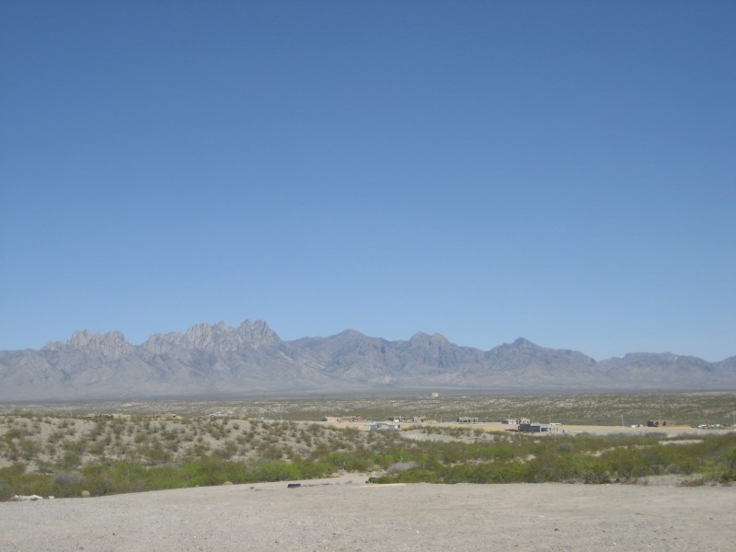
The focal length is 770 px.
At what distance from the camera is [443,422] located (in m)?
79.9

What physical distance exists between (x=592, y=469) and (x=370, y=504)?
26.2ft

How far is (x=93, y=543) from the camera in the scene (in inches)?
563

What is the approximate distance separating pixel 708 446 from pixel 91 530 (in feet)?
68.5

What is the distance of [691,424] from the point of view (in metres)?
68.8

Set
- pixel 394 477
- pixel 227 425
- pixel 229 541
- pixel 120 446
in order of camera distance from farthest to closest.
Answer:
pixel 227 425 > pixel 120 446 > pixel 394 477 > pixel 229 541

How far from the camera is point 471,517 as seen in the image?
1623cm

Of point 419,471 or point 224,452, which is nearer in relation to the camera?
point 419,471

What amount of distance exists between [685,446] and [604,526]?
644 inches

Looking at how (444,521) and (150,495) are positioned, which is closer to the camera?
(444,521)

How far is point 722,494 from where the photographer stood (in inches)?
728

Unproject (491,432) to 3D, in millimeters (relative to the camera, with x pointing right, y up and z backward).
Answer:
(8755, -11099, -54719)

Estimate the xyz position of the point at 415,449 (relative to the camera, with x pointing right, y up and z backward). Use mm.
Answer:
(2428, -8886, -39625)

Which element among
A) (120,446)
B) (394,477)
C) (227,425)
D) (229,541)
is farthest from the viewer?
(227,425)

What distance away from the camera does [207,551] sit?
13.3 meters

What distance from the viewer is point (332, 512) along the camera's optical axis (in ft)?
58.3

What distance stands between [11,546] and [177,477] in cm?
1372

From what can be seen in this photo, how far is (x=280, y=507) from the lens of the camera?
19172 millimetres

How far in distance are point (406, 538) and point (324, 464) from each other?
18.2 meters

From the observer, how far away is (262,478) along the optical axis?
93.2 ft

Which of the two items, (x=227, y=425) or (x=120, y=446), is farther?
(x=227, y=425)

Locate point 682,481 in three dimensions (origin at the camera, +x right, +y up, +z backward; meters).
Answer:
(8.77, -5.74, -21.58)

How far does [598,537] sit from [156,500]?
12972mm
